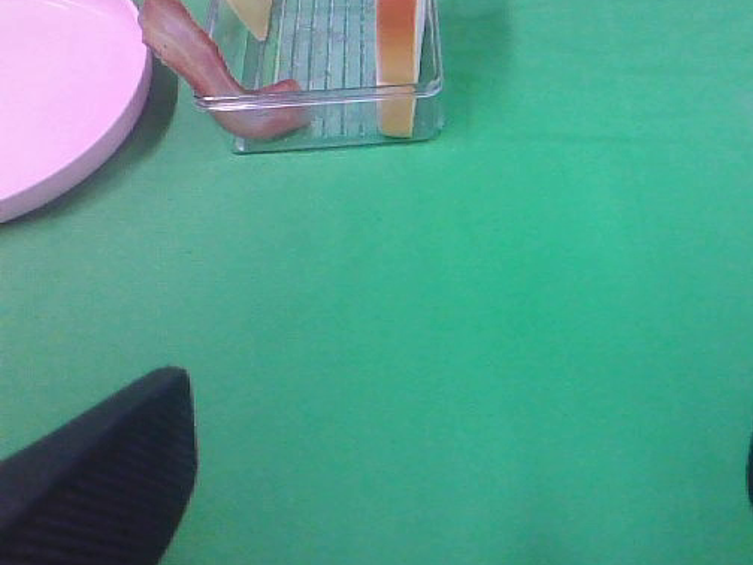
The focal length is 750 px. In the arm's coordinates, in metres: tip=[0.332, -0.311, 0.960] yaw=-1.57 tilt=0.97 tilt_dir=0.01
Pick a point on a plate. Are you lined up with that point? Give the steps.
Plate: at (75, 68)
Where the gripper would land if lowered straight down: below the picture
Gap right in the picture ≈ -0.233 m
Gap up in the picture ≈ 0.291 m
Picture right, in the arm's axes = (cos(yaw), sin(yaw)) = (cos(-1.57), sin(-1.57)) = (0.001, -1.000)
Picture up, in the arm's axes = (-sin(yaw), cos(yaw)) = (1.000, 0.001)
Move = gap right × picture right + gap up × picture up = -0.233 × (0.001, -1.000) + 0.291 × (1.000, 0.001) = (0.291, 0.233) m
New position = tip + move = (0.332, -0.311) + (0.291, 0.233) = (0.623, -0.078) m
Distance to move = √(0.291² + 0.233²) = 0.373 m
Lined up (within 0.02 m)? 0.373 ≥ 0.02, so no
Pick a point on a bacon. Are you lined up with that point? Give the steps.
Bacon: at (177, 41)
Where the gripper would land if lowered straight down: below the picture
Gap right in the picture ≈ -0.147 m
Gap up in the picture ≈ 0.250 m
Picture right, in the arm's axes = (cos(yaw), sin(yaw)) = (cos(-1.57), sin(-1.57)) = (0.001, -1.000)
Picture up, in the arm's axes = (-sin(yaw), cos(yaw)) = (1.000, 0.001)
Move = gap right × picture right + gap up × picture up = -0.147 × (0.001, -1.000) + 0.250 × (1.000, 0.001) = (0.250, 0.147) m
New position = tip + move = (0.332, -0.311) + (0.250, 0.147) = (0.582, -0.164) m
Distance to move = √(0.250² + 0.147²) = 0.290 m
Lined up (within 0.02 m)? 0.290 ≥ 0.02, so no
